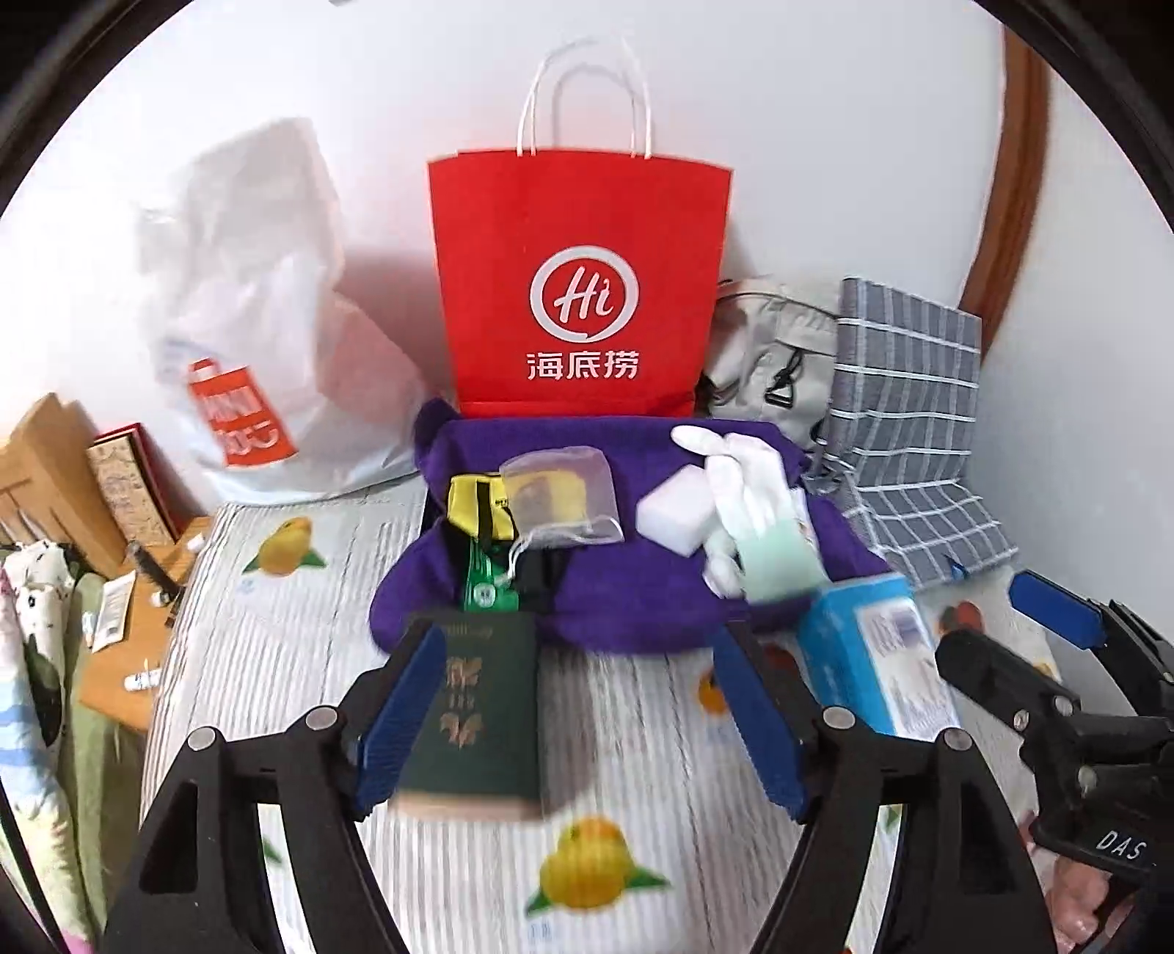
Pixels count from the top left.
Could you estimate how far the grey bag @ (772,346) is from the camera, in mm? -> Looks like 397 mm.
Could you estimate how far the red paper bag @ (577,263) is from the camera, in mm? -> Looks like 307 mm.
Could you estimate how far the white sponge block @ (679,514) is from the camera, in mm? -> Looks like 338 mm.
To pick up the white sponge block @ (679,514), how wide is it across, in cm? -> Something like 6 cm.
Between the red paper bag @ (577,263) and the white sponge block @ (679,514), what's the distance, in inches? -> approx 8 in
